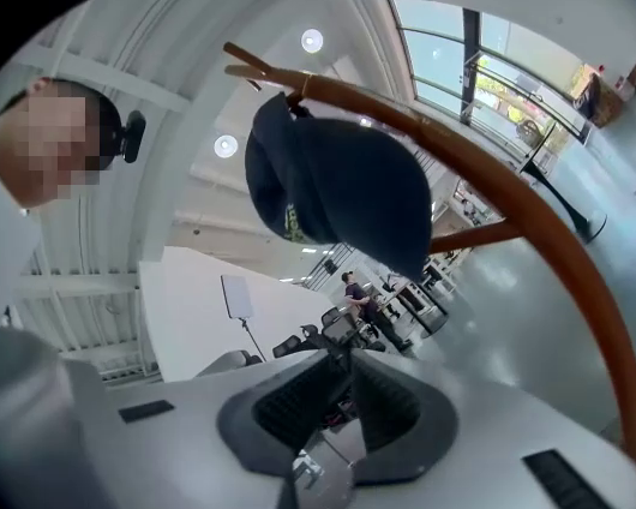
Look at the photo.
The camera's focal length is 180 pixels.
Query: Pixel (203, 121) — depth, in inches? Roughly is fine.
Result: That's 43 in.
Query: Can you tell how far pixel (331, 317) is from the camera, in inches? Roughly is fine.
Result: About 95 in from the camera.
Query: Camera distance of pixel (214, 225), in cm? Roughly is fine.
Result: Its depth is about 568 cm.
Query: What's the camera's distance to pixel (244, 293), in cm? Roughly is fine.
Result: About 171 cm from the camera.
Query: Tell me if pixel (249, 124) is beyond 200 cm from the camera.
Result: yes
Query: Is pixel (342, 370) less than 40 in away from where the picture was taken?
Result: no
